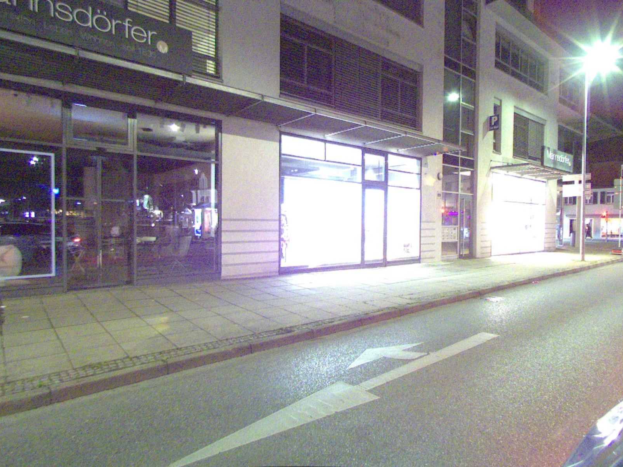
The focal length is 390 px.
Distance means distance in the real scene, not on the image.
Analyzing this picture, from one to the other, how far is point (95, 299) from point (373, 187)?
324 inches

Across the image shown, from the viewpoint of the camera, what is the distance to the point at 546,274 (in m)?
11.4

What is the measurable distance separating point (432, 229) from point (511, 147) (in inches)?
280

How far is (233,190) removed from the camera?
29.0 ft

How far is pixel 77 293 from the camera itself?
658cm

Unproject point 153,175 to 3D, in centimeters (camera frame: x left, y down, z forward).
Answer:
(597, -213, 1444)

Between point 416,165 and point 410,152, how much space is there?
0.85 m

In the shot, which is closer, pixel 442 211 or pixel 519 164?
pixel 442 211

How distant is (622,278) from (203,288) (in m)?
11.7

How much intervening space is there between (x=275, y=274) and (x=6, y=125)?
743cm

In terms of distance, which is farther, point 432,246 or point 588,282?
point 432,246

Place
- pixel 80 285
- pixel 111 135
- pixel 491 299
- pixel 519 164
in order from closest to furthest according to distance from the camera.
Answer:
pixel 80 285 → pixel 491 299 → pixel 111 135 → pixel 519 164

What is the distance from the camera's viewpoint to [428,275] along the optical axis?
1029 centimetres

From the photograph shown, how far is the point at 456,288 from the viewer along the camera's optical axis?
8.58m

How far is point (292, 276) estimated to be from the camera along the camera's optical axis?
365 inches

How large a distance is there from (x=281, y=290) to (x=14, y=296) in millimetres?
4534

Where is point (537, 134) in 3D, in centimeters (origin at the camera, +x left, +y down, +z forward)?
(-1149, -487, 2004)

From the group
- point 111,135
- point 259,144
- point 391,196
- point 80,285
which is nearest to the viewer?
point 80,285

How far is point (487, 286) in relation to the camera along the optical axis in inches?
351

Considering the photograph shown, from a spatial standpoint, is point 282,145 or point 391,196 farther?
point 391,196

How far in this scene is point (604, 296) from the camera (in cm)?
841

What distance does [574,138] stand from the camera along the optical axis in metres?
23.4

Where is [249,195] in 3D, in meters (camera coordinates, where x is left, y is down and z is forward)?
(1.47, -0.86, 9.10)
